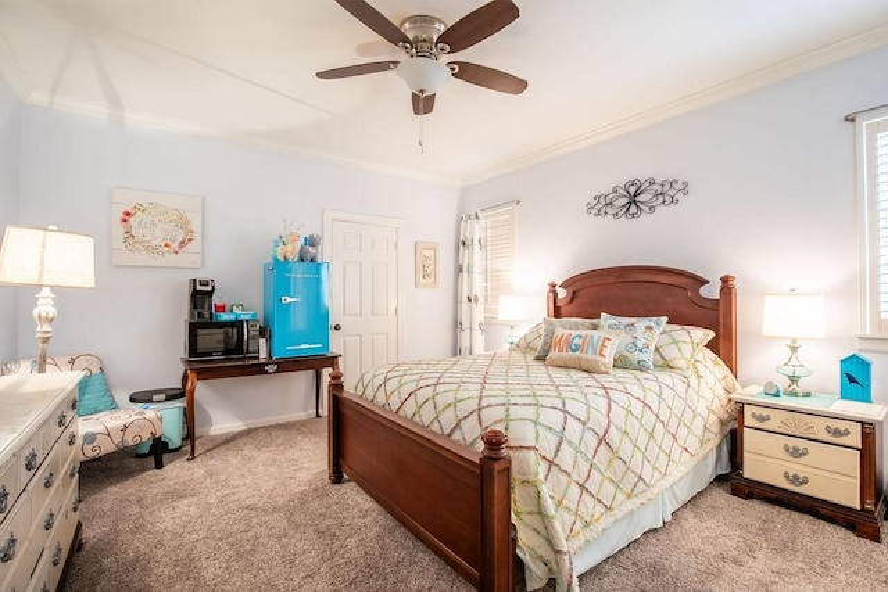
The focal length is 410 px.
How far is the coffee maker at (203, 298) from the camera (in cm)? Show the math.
Opposite edges: (202, 277), (201, 319)
Physical size ≈ 34.4 cm
Size in pixels = √((202 − 201)² + (319 − 277)²) = 42 px
Distance from the camera = focal length × physical size / size in pixels = 410 × 34.4 / 42 = 335.8 cm
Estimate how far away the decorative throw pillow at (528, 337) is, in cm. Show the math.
Opposite edges: (539, 322), (524, 353)
Physical size ≈ 28.8 cm
Size in pixels = √((539 − 524)² + (353 − 322)²) = 34 px
Distance from the camera = focal length × physical size / size in pixels = 410 × 28.8 / 34 = 347.3 cm
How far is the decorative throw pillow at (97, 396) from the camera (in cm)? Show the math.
Opposite edges: (87, 374), (98, 413)
Physical size ≈ 29.4 cm
Size in pixels = √((98 − 87)² + (413 − 374)²) = 41 px
Distance from the camera = focal length × physical size / size in pixels = 410 × 29.4 / 41 = 294.0 cm
